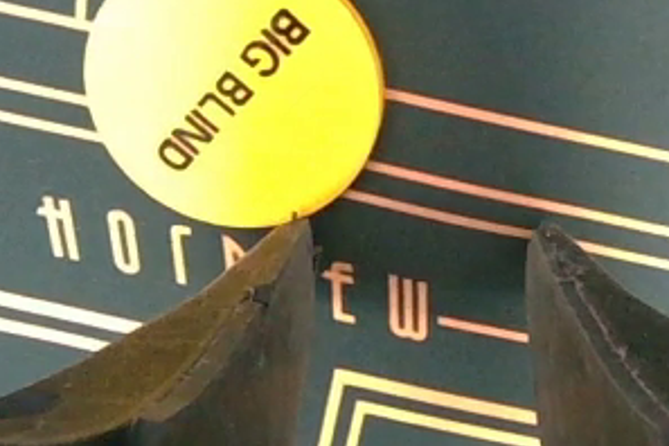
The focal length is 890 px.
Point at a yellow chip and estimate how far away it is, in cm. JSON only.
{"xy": [230, 61], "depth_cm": 13.8}
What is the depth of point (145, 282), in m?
0.16
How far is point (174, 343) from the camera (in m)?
0.09
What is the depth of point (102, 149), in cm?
15.0
